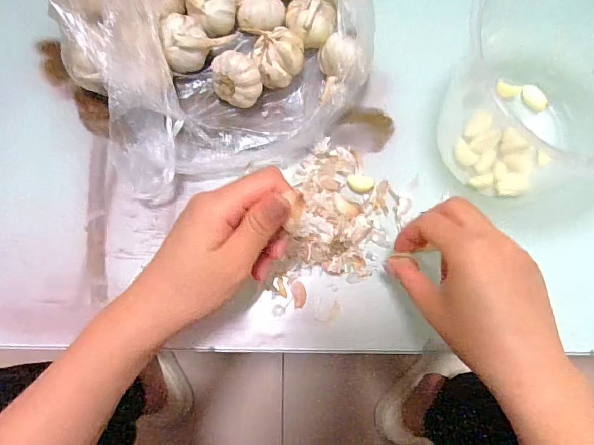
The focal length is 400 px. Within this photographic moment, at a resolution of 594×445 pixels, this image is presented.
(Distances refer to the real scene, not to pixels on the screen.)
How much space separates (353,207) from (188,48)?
19.7 cm

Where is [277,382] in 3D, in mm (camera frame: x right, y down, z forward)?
(-36, 303, 749)

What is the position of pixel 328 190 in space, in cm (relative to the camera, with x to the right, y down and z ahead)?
(2.7, -2.8, 34.0)

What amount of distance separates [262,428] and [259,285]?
1.710ft

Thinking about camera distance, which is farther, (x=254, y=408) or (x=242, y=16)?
(x=254, y=408)

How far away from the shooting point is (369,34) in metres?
0.326

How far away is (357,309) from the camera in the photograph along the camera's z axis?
12.93 inches

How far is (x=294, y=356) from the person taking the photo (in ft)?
2.482

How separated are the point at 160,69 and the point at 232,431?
2.132 ft

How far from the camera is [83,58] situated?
31.5 centimetres

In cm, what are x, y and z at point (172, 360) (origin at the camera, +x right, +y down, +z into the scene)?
(-22.4, 24.9, 71.4)

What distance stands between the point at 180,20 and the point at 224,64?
2.31 inches

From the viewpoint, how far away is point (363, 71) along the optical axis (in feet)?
1.072

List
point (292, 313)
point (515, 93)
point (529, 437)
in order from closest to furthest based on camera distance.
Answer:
point (529, 437) < point (292, 313) < point (515, 93)

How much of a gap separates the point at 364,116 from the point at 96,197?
0.816ft

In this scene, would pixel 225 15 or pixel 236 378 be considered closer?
pixel 225 15

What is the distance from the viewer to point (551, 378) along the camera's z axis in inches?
8.49

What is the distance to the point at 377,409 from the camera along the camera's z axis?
0.730m

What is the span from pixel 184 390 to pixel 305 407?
8.89 inches

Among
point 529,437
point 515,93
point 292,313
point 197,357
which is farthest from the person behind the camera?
point 197,357

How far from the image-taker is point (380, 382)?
2.415 ft

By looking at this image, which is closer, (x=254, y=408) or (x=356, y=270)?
(x=356, y=270)

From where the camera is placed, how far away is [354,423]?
0.737 m
